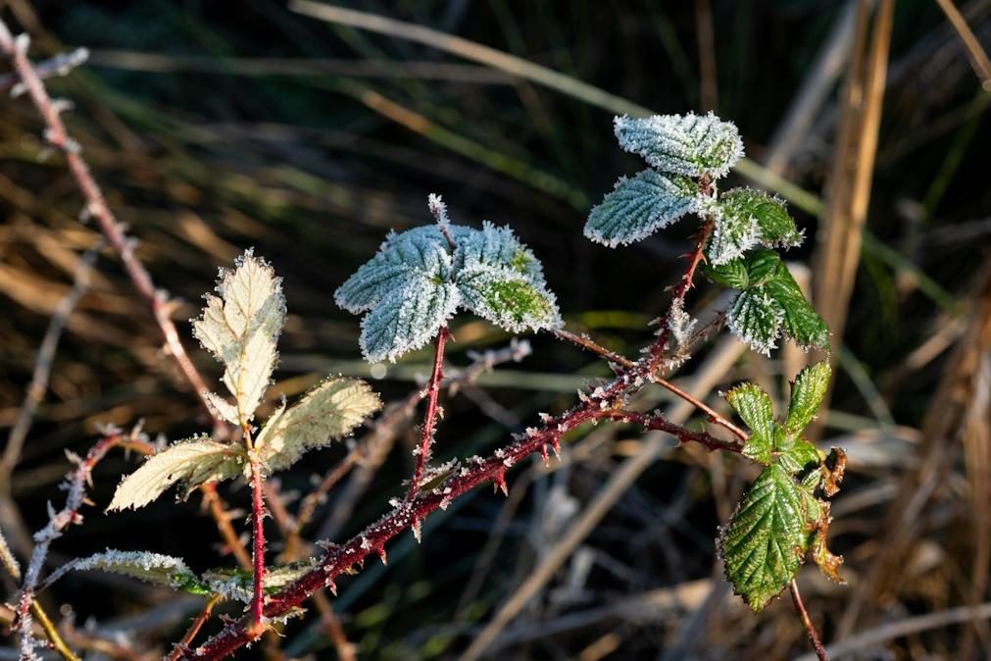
Report the depth value at the blue-green frosted leaf seen at (x=138, y=569). Report lengths in centimetres.
Answer:
42.8 centimetres
Depth to the red bramble stem seen at (x=428, y=413), please. Report lengths in centimetres.
Answer:
41.8 centimetres
I'd like the distance from the camera to the spot at pixel (x=804, y=390). Report lengths in centimetres.
Answer:
42.1 centimetres
Need depth of the frost-covered leaf seen at (x=243, y=331) from the camera. Report lengths in centimetres.
Answer:
41.6 centimetres
Guess how far the spot at pixel (x=232, y=307) is from the lens. Report lengths in centimetres.
Answer:
41.4 centimetres
What depth does the camera see the spot at pixel (x=661, y=198) at? Report lengths in centimetres.
Answer:
42.1 centimetres
What distance is the spot at pixel (x=799, y=499) from the camera at? Report lengths in centimetres.
Answer:
41.7 centimetres
